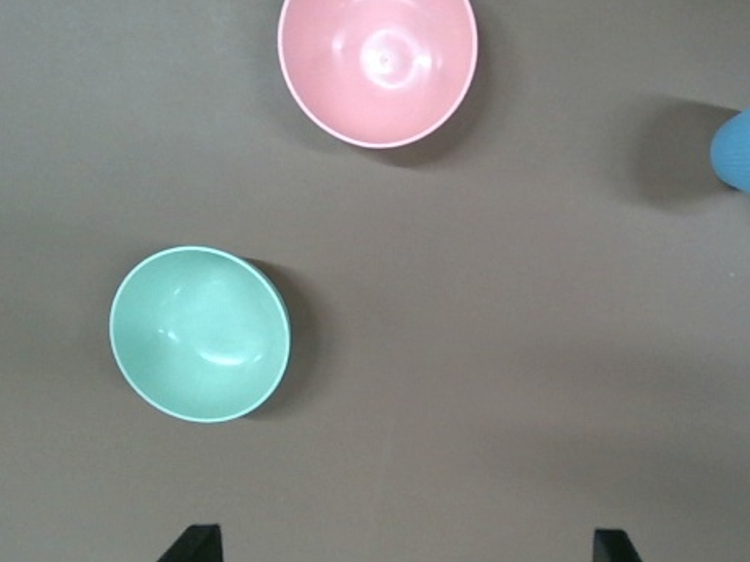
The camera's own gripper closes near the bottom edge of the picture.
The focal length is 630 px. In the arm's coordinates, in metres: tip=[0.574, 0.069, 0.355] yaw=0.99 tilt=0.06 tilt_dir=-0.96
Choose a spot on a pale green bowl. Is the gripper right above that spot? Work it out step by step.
Pale green bowl: pixel (200, 332)
Where the gripper would land: (447, 309)
Gap right in the image: about -0.205 m
Gap up in the image: about -0.017 m
Image right, in the arm's axes = (cos(yaw), sin(yaw)) = (cos(0.99), sin(0.99)) = (0.549, 0.836)
Image up, in the arm's axes = (-sin(yaw), cos(yaw)) = (-0.836, 0.549)
Move = gap right * image right + gap up * image up = -0.205 * (0.549, 0.836) + (-0.017) * (-0.836, 0.549) = (-0.098, -0.181) m
Goal = tip + move = (0.574, 0.069) + (-0.098, -0.181) = (0.476, -0.112) m
Length of the move = sqrt((-0.098)^2 + (-0.181)^2) = 0.206 m
Lined up (within 0.02 m)? 0.206 >= 0.02, so no
